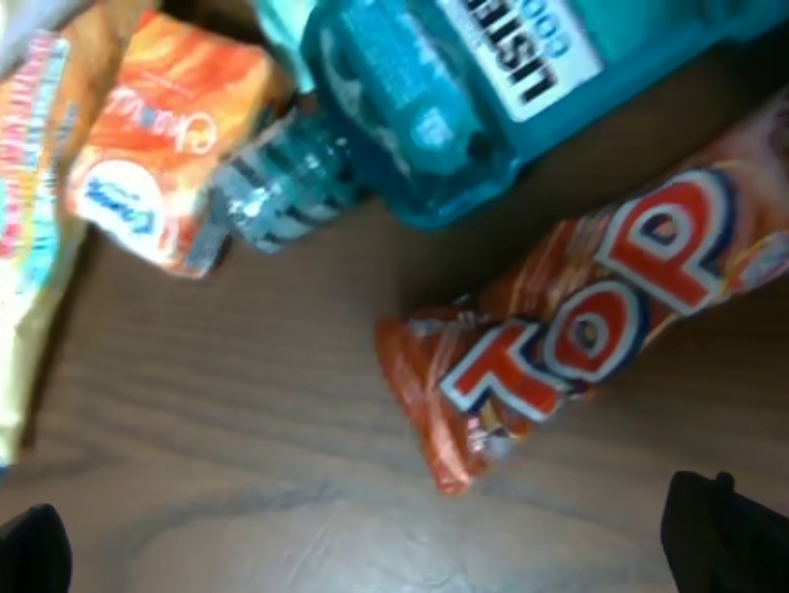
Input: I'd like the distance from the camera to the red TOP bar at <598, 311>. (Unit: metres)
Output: 0.149m.
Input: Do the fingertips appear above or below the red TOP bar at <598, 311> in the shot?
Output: Below.
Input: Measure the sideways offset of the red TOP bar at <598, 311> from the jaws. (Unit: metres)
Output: Right: 0.064m.
